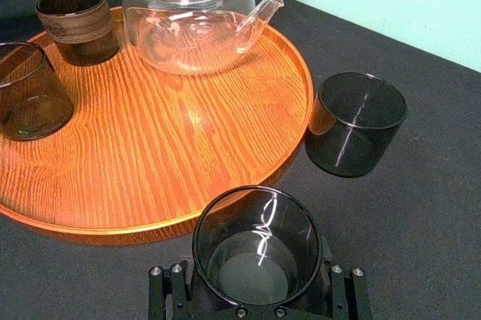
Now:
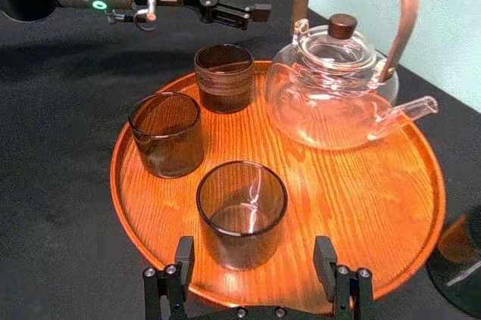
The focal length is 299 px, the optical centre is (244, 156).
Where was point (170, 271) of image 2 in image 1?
on the gripper
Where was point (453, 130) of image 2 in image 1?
[319, 36]
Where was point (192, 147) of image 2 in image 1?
[50, 97]
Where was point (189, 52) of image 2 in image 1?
hidden
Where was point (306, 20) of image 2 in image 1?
out of view
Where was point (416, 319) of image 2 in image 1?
[301, 194]
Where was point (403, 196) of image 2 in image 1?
[280, 98]
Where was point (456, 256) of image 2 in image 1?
[320, 127]
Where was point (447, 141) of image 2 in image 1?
[315, 46]
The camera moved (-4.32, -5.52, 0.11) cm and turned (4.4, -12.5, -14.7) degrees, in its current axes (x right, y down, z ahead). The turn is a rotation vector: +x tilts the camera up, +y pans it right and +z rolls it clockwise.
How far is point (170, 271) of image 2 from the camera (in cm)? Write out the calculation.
In image 1: it moves with the camera, so can't triangulate
Depth by eye ≈ 15.1 cm
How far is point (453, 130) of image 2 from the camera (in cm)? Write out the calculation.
In image 1: (319, 36)
Lens distortion: small
Corrected for the turn = (319, 36) rotated by (-4.4, 12.5, 14.7) degrees = (418, 85)
Shift in y = 85 - 130 = -45 px
Pixels from centre = 85 - 156 = -71 px
Depth = (focal length × move down - pixels from centre × move ahead) / shift = (299 × (-5.52) - (-71) × 0.11) / (-45) = (-1650.48 - (-7.81)) / (-45) = -1642.67 / (-45) = 36.5 cm
